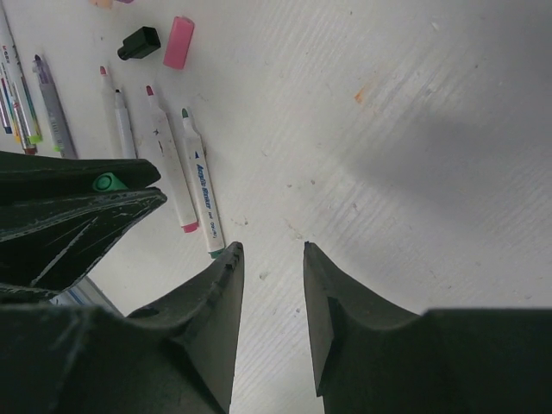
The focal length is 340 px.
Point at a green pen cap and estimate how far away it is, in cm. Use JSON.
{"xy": [106, 183], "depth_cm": 17.6}
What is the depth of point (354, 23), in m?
0.169
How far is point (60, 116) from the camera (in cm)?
30.9
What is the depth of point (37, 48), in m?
0.301
